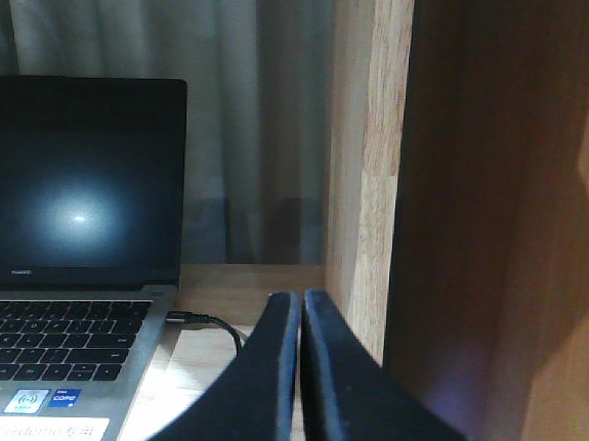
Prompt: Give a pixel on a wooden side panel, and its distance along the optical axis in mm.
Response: (370, 127), 242 mm

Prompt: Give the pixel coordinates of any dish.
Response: I don't see any dish in this image.

